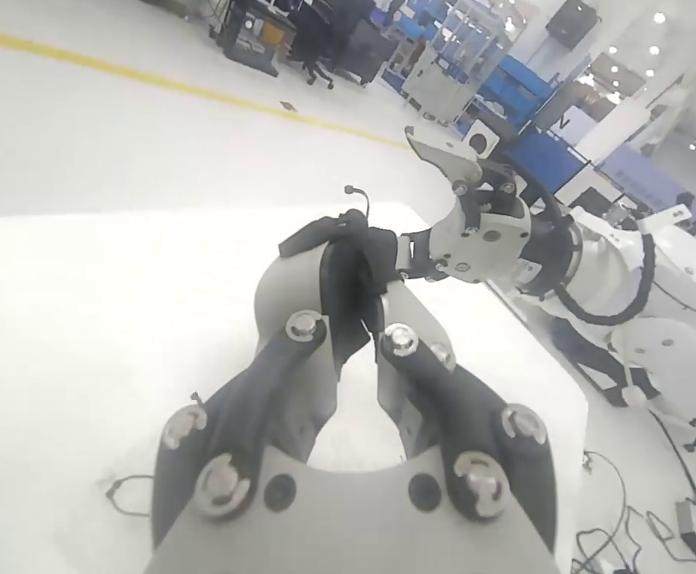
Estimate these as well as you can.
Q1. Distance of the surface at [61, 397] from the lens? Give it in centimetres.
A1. Approx. 26.0 centimetres

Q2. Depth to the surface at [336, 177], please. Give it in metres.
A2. Approx. 2.221 metres

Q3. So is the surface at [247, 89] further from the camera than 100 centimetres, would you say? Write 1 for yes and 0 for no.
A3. 1

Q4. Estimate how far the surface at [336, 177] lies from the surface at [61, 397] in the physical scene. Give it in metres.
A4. Approx. 2.136 metres

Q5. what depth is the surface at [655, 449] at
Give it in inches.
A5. Approx. 83.5 inches

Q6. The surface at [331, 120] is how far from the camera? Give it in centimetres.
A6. Approx. 277.0 centimetres

